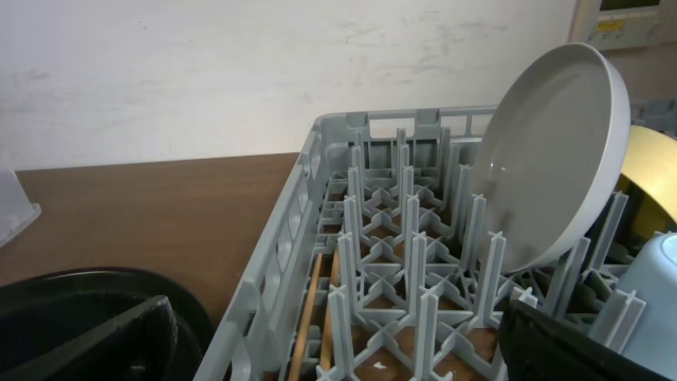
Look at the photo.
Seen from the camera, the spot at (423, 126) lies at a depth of 0.491 m.
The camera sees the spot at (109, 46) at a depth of 0.554 m.
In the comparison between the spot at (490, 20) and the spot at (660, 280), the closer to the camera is the spot at (660, 280).
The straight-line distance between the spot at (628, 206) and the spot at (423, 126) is 0.251 m.
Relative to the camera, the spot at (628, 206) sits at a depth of 0.321 m.
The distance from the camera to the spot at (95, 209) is 0.521 m.
